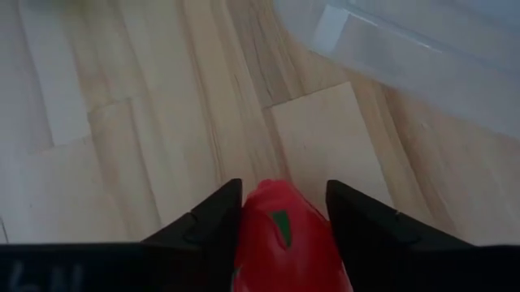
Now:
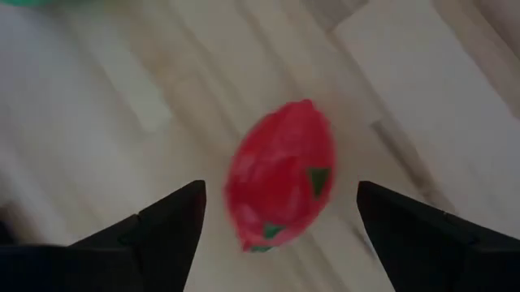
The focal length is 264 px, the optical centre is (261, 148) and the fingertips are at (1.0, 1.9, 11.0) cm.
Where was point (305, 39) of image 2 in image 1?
[242, 107]
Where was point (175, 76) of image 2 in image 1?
[108, 100]
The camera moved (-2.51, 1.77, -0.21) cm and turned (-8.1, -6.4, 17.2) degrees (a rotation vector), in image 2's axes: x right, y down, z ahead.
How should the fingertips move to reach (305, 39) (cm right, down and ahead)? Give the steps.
Same point in image 1: (242, 107)
Lens distortion: small
Corrected for the turn = (242, 107) rotated by (8.1, 6.4, -17.2) degrees = (254, 72)
Disparity in x = 254 - 305 = -51 px
Pixels from centre = 254 - 261 = -7 px
Depth = (focal length × move right - pixels from centre × move ahead) / disparity = (264 × (-2.51) - (-7) × (-0.21)) / (-51) = (-662.64 - 1.47) / (-51) = -664.11 / (-51) = 13.0 cm
Right of the camera = (x - centre x) × depth / focal length = (305 - 261) × 13.0 / 264 = 2.2 cm
Down from the camera = (y - centre y) × depth / focal length = (39 - 148) × 13.0 / 264 = -5.4 cm
Offset = (right, down, depth) - fingertips = (2.2, -5.4, 13.0) - (1.0, 1.9, 11.0) = (1.2, -7.3, 2.0) cm
Is that point where the fingertips would close? no
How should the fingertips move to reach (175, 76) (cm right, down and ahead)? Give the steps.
Same point in image 1: (108, 100)
Lens distortion: small
Corrected for the turn = (108, 100) rotated by (8.1, 6.4, -17.2) degrees = (130, 107)
Disparity in x = 130 - 175 = -45 px
Pixels from centre = 130 - 261 = -131 px
Depth = (focal length × move right - pixels from centre × move ahead) / disparity = (264 × (-2.51) - (-131) × (-0.21)) / (-45) = (-662.64 - 27.51) / (-45) = -690.15 / (-45) = 15.3 cm
Right of the camera = (x - centre x) × depth / focal length = (175 - 261) × 15.3 / 264 = -5.0 cm
Down from the camera = (y - centre y) × depth / focal length = (76 - 148) × 15.3 / 264 = -4.2 cm
Offset = (right, down, depth) - fingertips = (-5.0, -4.2, 15.3) - (1.0, 1.9, 11.0) = (-6.0, -6.1, 4.3) cm
Is that point where the fingertips would close? no
